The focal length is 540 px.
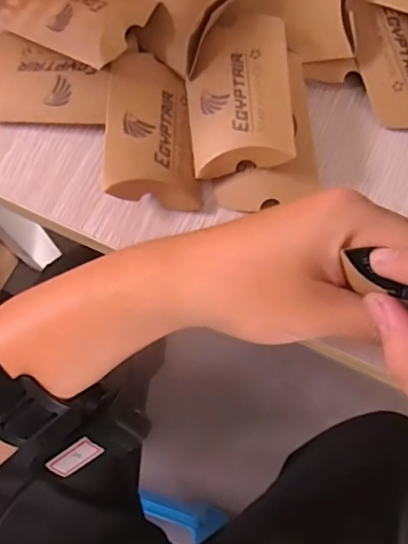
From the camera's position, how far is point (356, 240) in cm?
21.9

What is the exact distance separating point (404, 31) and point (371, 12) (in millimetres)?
22

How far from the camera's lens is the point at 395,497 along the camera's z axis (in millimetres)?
453

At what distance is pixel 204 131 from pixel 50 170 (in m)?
0.089

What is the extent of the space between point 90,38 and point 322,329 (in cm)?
19.3

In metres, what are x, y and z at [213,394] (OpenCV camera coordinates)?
(0.017, 0.230, 1.005)

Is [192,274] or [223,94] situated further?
[223,94]

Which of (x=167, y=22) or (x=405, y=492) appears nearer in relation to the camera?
(x=167, y=22)

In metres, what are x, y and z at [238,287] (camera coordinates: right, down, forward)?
(0.014, 0.007, 0.228)

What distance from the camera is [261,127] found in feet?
0.932

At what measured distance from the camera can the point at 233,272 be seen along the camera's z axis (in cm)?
22.8

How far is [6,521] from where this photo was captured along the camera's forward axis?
0.404 m

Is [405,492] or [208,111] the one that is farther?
[405,492]

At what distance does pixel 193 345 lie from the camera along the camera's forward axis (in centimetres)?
103.2

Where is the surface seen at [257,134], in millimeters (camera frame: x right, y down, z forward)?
(28, -72, 283)

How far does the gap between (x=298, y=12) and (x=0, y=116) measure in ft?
0.579

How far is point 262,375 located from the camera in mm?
996

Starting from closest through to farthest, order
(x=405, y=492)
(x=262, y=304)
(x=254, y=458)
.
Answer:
1. (x=262, y=304)
2. (x=405, y=492)
3. (x=254, y=458)

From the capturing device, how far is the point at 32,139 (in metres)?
0.306

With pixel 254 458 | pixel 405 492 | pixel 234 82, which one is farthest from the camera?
pixel 254 458

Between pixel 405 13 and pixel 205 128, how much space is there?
0.428 ft

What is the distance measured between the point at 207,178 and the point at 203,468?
0.779 metres

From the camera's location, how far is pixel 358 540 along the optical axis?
1.438ft
